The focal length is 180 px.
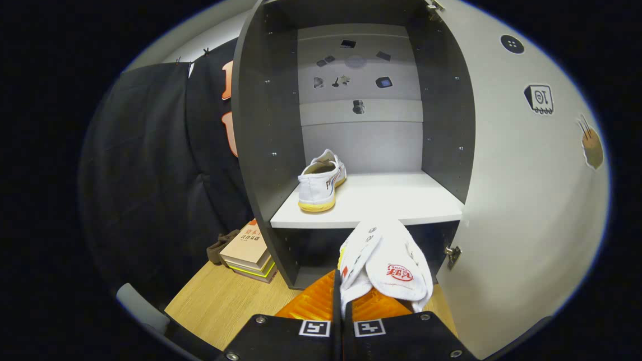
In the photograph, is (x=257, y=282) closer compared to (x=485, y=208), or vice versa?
(x=485, y=208)

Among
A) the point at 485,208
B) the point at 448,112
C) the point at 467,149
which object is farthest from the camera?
the point at 448,112

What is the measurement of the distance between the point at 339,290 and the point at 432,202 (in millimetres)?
276

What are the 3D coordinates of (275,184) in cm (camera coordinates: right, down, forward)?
(-8.8, 0.7, 34.3)

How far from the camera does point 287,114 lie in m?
0.415

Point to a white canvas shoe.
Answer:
(388, 267)

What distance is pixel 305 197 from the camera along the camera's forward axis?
0.315 m

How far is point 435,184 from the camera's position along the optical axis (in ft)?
1.239

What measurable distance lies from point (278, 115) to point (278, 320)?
0.391 m

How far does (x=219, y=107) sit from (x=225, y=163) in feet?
1.218

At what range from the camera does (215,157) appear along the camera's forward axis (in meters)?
0.945

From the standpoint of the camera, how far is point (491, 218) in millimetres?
159

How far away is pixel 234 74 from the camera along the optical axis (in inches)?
8.32

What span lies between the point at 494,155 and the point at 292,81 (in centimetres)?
49.6

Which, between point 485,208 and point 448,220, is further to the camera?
point 448,220

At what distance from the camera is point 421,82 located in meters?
0.403

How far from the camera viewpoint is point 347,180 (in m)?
0.482

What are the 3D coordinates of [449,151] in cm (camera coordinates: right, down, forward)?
(26.6, -7.7, 31.3)
